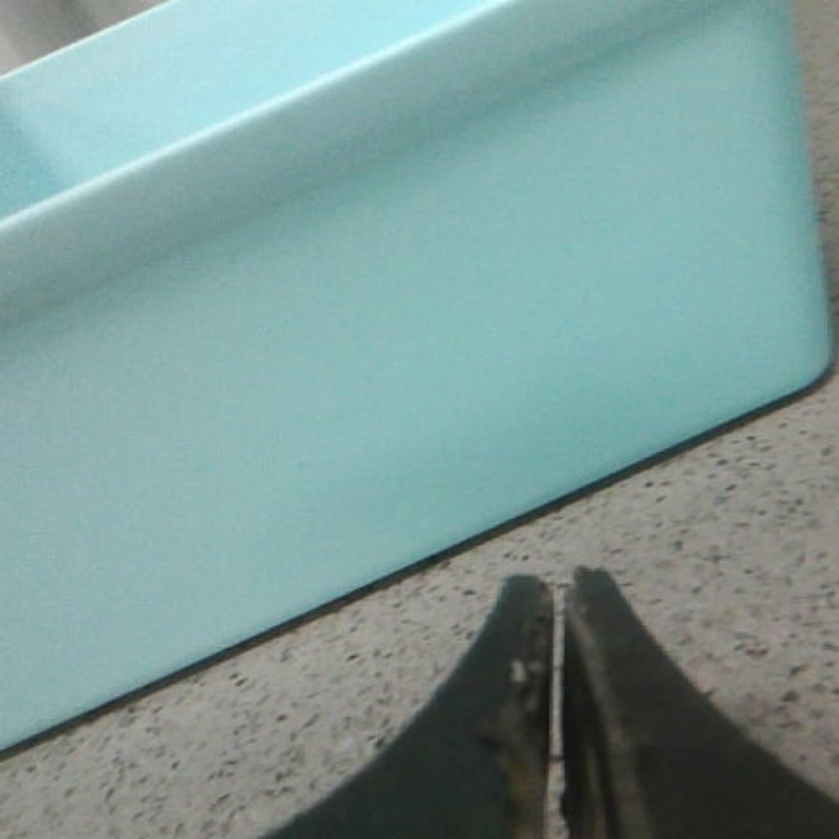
end effector lateral offset to the box at (361, 363) - left by 34 millimetres
Up or down in image to aim the gripper at the box at (361, 363) - up
the box at (361, 363) z distance from camera - 174 millimetres
